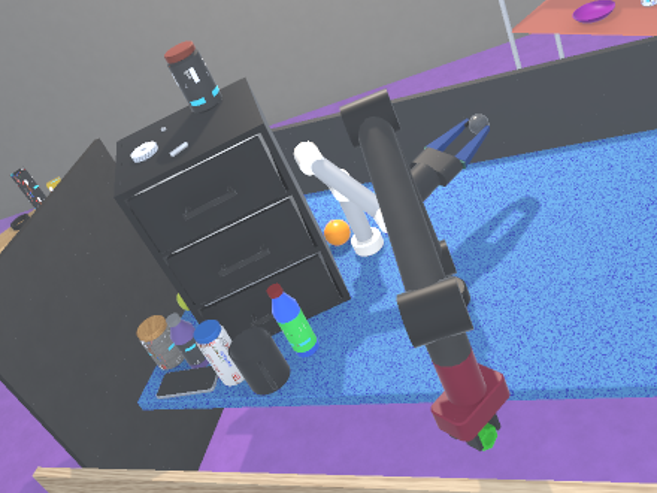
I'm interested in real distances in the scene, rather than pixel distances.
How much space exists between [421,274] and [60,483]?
2.740ft

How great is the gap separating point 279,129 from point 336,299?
59.7cm

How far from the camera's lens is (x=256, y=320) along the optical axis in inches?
59.86

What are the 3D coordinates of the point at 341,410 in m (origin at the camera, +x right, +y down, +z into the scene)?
(0.038, 0.507, 2.264)

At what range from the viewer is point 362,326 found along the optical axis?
151.1 centimetres

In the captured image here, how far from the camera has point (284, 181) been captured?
1449 millimetres

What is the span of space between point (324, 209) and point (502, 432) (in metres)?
0.767

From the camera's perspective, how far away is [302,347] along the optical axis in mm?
1485

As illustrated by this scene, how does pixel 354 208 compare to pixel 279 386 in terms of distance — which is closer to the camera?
pixel 279 386

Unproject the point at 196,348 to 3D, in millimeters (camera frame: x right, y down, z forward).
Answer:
(-289, 224, 1571)

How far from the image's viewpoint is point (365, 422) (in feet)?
7.197

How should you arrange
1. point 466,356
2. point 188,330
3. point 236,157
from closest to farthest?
point 466,356 → point 236,157 → point 188,330

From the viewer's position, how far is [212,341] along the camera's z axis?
144.2 centimetres

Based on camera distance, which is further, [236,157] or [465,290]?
[465,290]

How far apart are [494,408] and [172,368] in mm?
876

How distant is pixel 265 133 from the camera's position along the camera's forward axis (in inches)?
52.89

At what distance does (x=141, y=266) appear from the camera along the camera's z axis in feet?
7.089
